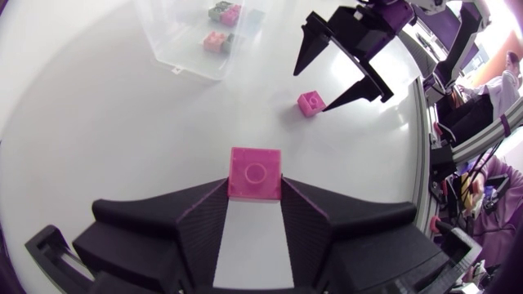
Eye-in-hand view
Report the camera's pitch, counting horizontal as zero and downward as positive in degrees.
Around 65°

